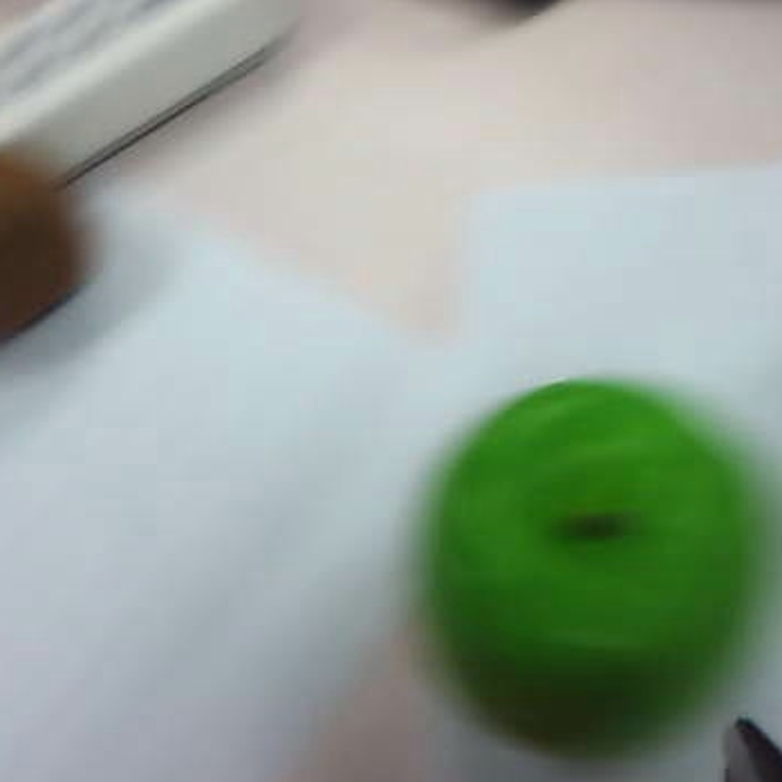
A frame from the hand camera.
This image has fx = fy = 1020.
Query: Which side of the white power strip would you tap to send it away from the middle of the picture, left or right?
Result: right
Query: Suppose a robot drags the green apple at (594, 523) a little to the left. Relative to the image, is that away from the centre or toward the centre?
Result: toward the centre
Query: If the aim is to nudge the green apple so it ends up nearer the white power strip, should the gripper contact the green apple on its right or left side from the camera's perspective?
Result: right
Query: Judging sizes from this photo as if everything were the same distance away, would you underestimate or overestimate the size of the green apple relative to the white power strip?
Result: overestimate
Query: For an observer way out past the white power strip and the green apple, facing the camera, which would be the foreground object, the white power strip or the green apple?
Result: the white power strip
